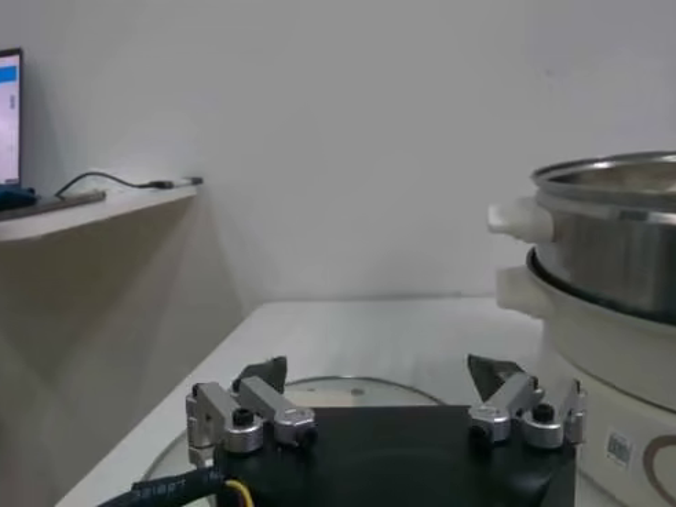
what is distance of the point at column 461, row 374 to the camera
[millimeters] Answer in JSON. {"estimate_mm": 490}
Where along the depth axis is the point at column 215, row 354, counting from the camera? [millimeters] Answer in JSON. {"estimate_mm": 605}
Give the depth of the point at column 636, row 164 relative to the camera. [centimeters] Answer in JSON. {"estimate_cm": 42.3}
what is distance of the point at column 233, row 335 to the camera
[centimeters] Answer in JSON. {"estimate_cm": 65.9}
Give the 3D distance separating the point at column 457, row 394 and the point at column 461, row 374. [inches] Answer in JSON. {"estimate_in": 1.6}
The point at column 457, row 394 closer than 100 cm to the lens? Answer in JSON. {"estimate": true}
